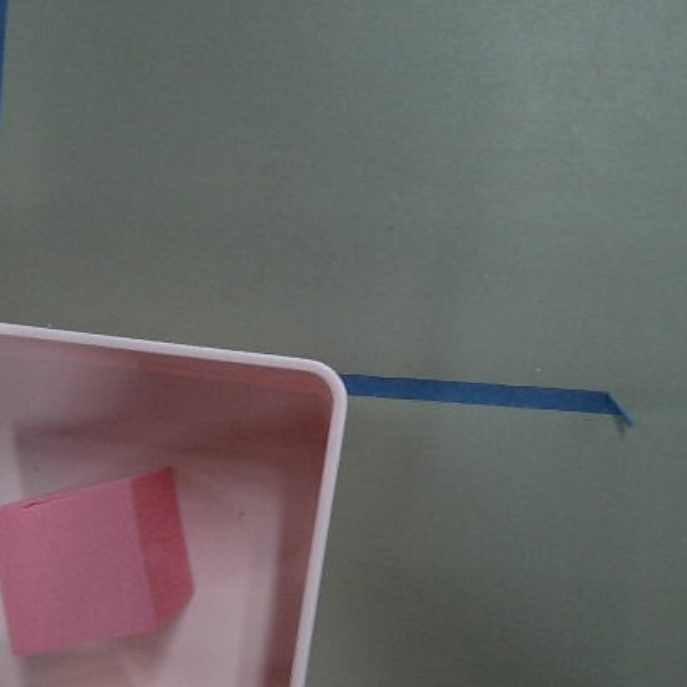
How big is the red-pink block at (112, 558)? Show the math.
True size ≈ 8.0 cm
Edge pixels: (0, 579), (184, 545)
Apparent size = √((184 − 0)² + (579 − 545)²) = 187 px
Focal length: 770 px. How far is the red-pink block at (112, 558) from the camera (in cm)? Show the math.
Distance from the camera = focal length × true size / apparent size = 770 × 8.0 / 187 = 32.9 cm
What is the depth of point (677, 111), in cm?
35.2
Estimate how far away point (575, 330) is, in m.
0.35
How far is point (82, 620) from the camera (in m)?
0.31
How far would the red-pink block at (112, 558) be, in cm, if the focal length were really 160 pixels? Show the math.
Distance from the camera = focal length × true size / apparent size = 160 × 8.0 / 187 = 6.8 cm
